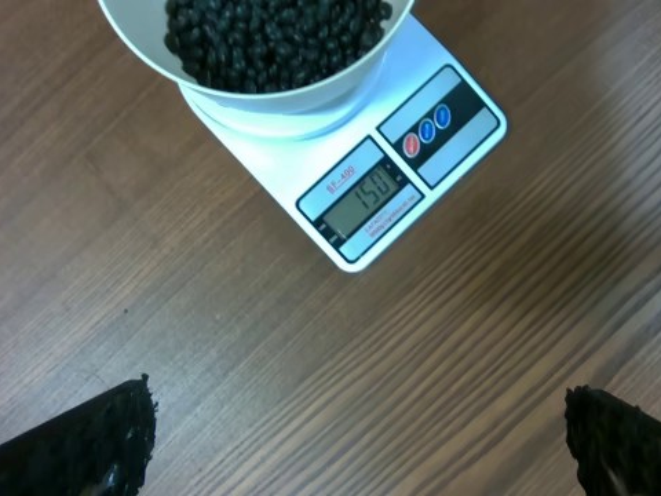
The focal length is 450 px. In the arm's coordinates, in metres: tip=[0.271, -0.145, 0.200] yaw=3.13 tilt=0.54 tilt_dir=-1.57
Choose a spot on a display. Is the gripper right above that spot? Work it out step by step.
Display: pixel (375, 190)
Where the gripper would land: (373, 325)
Gap right in the image ≈ 0.000 m
Gap up in the image ≈ 0.089 m
Image right, in the arm's axes = (cos(yaw), sin(yaw)) = (cos(3.13), sin(3.13)) = (-1.000, 0.012)
Image up, in the arm's axes = (-sin(yaw), cos(yaw)) = (-0.012, -1.000)
Move = gap right × image right + gap up × image up = 0.000 × (-1.000, 0.012) + 0.089 × (-0.012, -1.000) = (-0.001, -0.089) m
Target = tip + move = (0.271, -0.145) + (-0.001, -0.089) = (0.270, -0.234) m
Length of the move = √((-0.001)² + (-0.089)²) = 0.089 m
Lined up (within 0.02 m)? 0.089 ≥ 0.02, so no
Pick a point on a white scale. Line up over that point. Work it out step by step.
White scale: pixel (357, 163)
Where the gripper would land: (373, 325)
Gap right in the image ≈ -0.012 m
Gap up in the image ≈ 0.107 m
Image right, in the arm's axes = (cos(yaw), sin(yaw)) = (cos(3.13), sin(3.13)) = (-1.000, 0.012)
Image up, in the arm's axes = (-sin(yaw), cos(yaw)) = (-0.012, -1.000)
Move = gap right × image right + gap up × image up = -0.012 × (-1.000, 0.012) + 0.107 × (-0.012, -1.000) = (0.011, -0.107) m
Target = tip + move = (0.271, -0.145) + (0.011, -0.107) = (0.282, -0.252) m
Length of the move = √(0.011² + (-0.107)²) = 0.108 m
Lined up already (within 0.02 m)? 0.108 ≥ 0.02, so no
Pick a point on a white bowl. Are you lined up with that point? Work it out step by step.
White bowl: pixel (139, 22)
Where the gripper would land: (373, 325)
Gap right in the image ≈ -0.126 m
Gap up in the image ≈ 0.164 m
Image right, in the arm's axes = (cos(yaw), sin(yaw)) = (cos(3.13), sin(3.13)) = (-1.000, 0.012)
Image up, in the arm's axes = (-sin(yaw), cos(yaw)) = (-0.012, -1.000)
Move = gap right × image right + gap up × image up = -0.126 × (-1.000, 0.012) + 0.164 × (-0.012, -1.000) = (0.124, -0.166) m
Target = tip + move = (0.271, -0.145) + (0.124, -0.166) = (0.395, -0.311) m
Length of the move = √(0.124² + (-0.166)²) = 0.207 m
Lined up (within 0.02 m)? 0.207 ≥ 0.02, so no
